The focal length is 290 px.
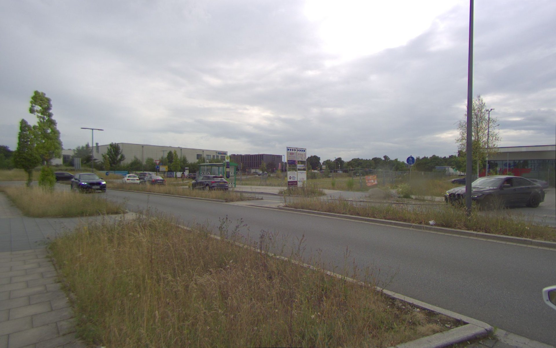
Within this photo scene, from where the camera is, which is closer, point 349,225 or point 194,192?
point 349,225

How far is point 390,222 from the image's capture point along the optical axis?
27.2 feet

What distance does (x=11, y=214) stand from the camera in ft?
33.0

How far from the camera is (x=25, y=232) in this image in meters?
7.25

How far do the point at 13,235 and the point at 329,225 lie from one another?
312 inches

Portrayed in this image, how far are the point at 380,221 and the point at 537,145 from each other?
5588 centimetres

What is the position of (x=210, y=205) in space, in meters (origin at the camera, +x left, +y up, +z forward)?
(3.12, -1.28, 12.79)

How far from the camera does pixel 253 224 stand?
27.9 ft

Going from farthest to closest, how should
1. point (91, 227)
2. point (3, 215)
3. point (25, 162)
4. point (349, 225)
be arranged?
point (25, 162)
point (3, 215)
point (349, 225)
point (91, 227)

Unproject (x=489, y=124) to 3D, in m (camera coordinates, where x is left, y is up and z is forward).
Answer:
(-14.64, 3.47, 19.93)

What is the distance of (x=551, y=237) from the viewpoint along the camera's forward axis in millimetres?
6228

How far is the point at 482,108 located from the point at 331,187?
1211 cm

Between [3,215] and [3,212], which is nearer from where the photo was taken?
[3,215]

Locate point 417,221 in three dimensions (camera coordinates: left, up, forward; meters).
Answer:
(-3.88, -1.22, 8.07)

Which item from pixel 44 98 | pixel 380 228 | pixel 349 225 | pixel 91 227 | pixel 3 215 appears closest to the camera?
pixel 91 227

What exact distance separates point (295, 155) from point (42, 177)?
1590cm

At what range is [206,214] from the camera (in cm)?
1020

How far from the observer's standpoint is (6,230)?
7.26 m

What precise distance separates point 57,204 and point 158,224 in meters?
6.87

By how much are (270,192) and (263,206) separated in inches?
384

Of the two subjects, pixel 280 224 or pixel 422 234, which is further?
pixel 280 224

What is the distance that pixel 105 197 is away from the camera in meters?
11.8

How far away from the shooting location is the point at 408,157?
21.1 m
